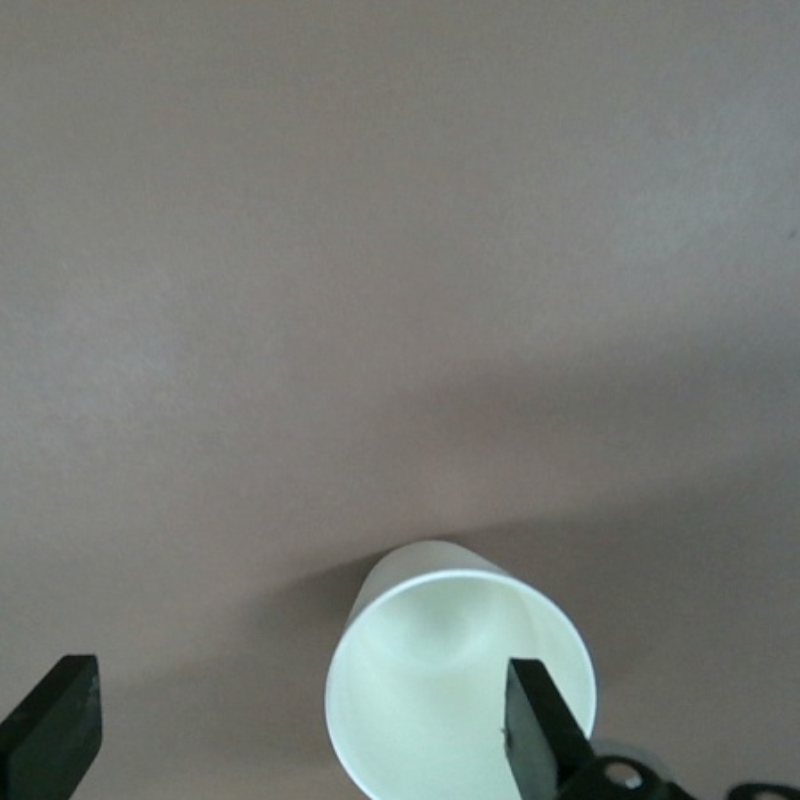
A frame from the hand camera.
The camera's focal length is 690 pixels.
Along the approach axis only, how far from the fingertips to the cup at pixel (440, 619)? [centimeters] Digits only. 11.1
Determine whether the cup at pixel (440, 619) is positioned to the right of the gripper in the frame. yep
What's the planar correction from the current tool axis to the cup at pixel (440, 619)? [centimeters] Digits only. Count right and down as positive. [4.8, 2.1]
